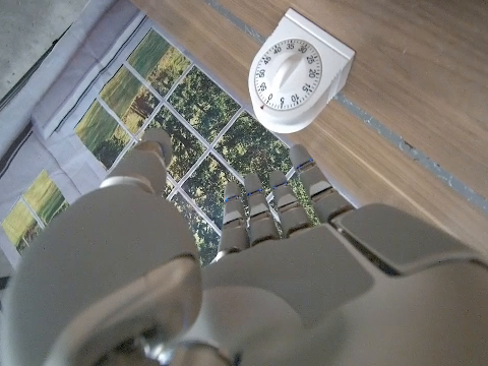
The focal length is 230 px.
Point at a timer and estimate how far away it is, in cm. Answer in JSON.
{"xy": [299, 71], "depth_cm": 21.8}
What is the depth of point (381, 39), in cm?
17.5
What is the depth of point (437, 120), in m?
0.187
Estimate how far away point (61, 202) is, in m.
0.700
